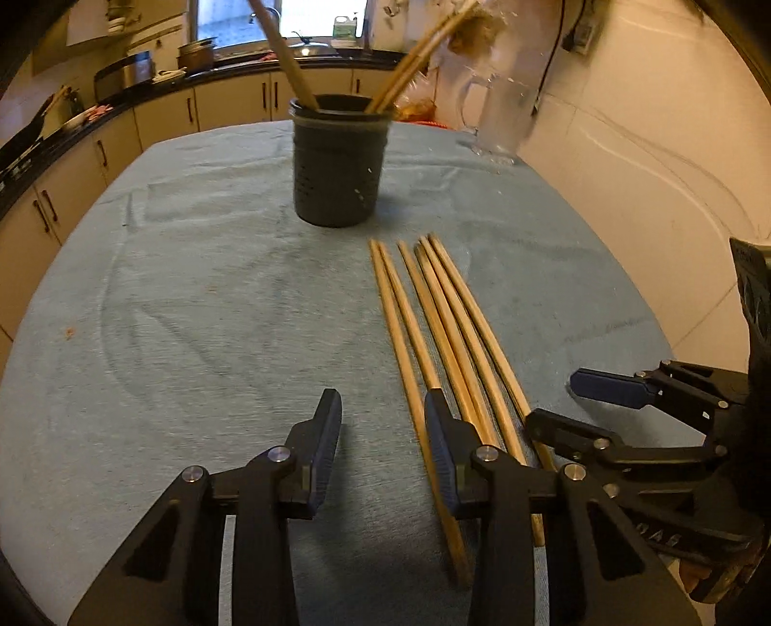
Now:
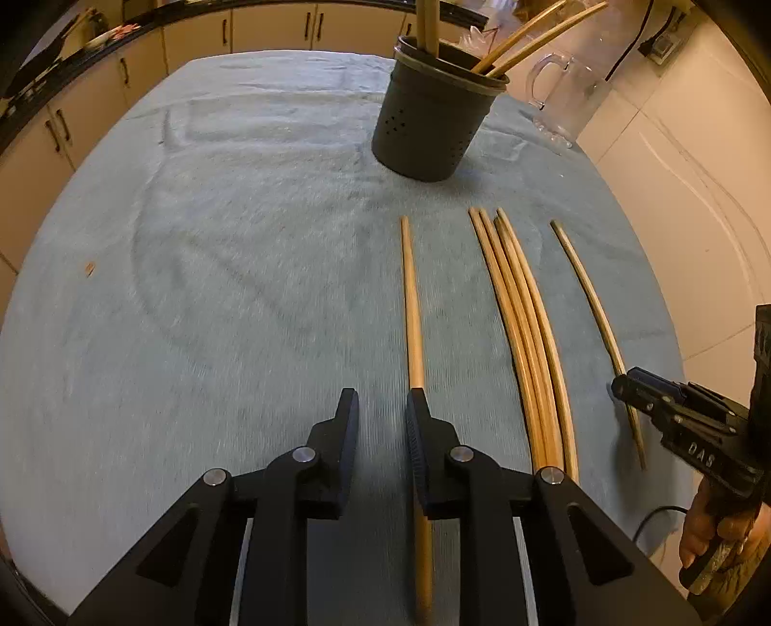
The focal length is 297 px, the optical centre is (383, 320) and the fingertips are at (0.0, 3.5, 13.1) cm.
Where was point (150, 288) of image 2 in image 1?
[112, 346]
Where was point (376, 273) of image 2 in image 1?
[289, 316]
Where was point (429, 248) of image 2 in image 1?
[341, 286]
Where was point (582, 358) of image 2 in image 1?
[529, 362]
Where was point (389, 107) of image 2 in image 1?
[295, 166]
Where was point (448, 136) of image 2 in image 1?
[352, 179]
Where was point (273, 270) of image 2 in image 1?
[204, 324]
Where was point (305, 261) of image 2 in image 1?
[230, 314]
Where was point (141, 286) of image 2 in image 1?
[106, 345]
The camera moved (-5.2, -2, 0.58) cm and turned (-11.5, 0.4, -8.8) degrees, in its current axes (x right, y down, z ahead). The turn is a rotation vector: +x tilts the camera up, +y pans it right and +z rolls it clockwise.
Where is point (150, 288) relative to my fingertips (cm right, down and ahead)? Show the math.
In image 1: (112, 346)
Lens distortion: noticeable, but triangulation still works here
With the camera's turn undone = (112, 346) rotated by (11.5, -0.4, 8.8) degrees = (107, 243)
Parallax in y = 243 − 288 = -45 px
Pixels from centre = 243 − 320 = -77 px
Depth = (focal length × move down − pixels from centre × move ahead) / parallax = (297 × (-2) − (-77) × 0.58) / (-45) = (-594 − (-44.66)) / (-45) = -549.34 / (-45) = 12.2 cm
Right of the camera ≈ -12.5 cm
Down from the camera ≈ -1.7 cm
From the fingertips = (right, down, depth) − fingertips = (-12.5, -1.7, 12.2) − (0.0, 3.5, 13.1) = (-12.5, -5.2, -0.9) cm
Between the fingers? no
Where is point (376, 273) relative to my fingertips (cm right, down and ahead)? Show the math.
In image 1: (289, 316)
Lens distortion: small
With the camera's turn undone = (289, 316) rotated by (11.5, -0.4, 8.8) degrees = (290, 240)
Parallax in x = 290 − 376 = -86 px
Pixels from centre = 290 − 383 = -93 px
Depth = (focal length × move right − pixels from centre × move ahead) / parallax = (297 × (-5.2) − (-93) × 0.58) / (-86) = (-1544.4 − (-53.94)) / (-86) = -1490.46 / (-86) = 17.3 cm
Right of the camera = (x − centre x) × depth / focal length = (376 − 383) × 17.3 / 297 = -0.4 cm
Down from the camera = (y − centre y) × depth / focal length = (273 − 320) × 17.3 / 297 = -2.7 cm
From the fingertips = (right, down, depth) − fingertips = (-0.4, -2.7, 17.3) − (0.0, 3.5, 13.1) = (-0.4, -6.2, 4.2) cm
Between the fingers? no
